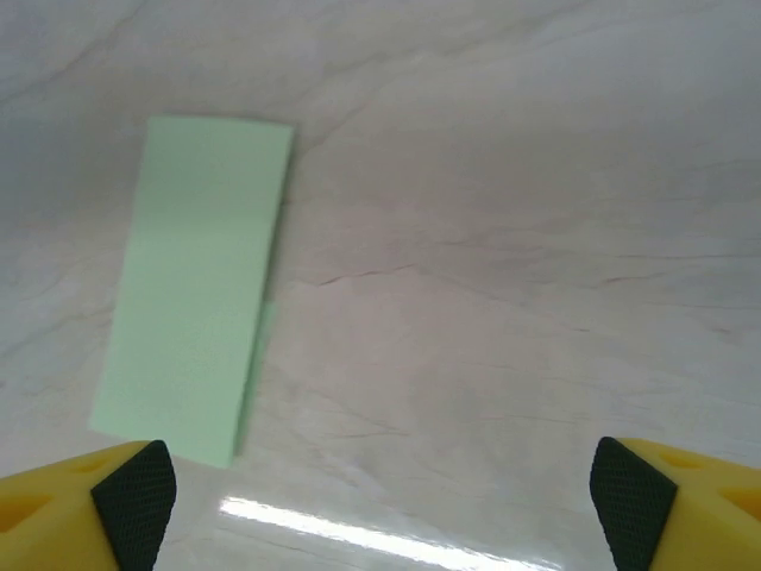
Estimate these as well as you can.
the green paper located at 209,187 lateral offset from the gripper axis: Left 4 inches.
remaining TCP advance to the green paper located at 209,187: 8 inches.
